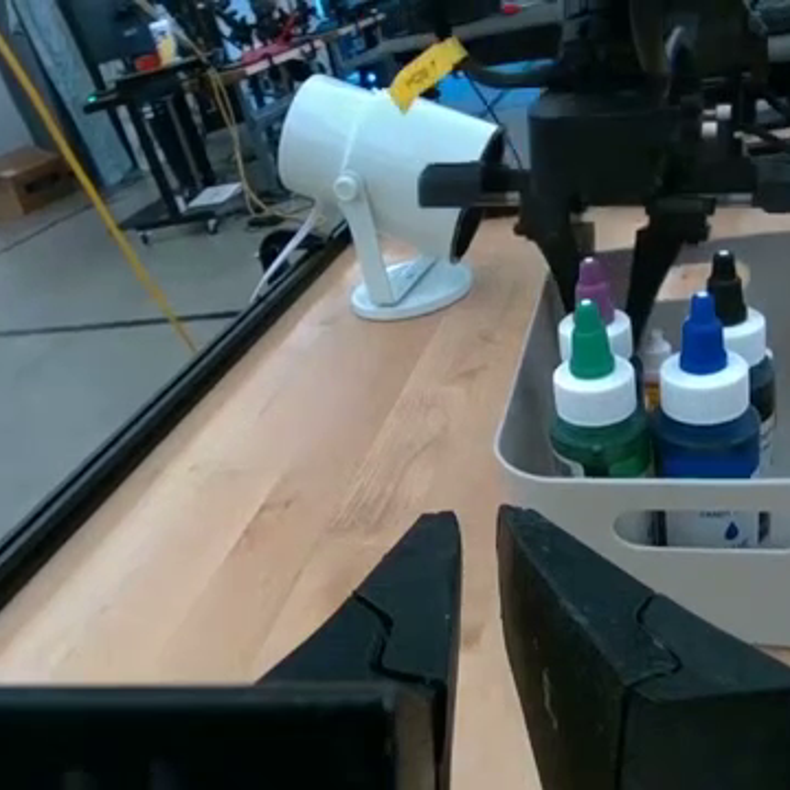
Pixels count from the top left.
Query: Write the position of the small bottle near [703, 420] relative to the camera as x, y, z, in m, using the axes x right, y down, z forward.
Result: (0.098, 0.006, 0.234)
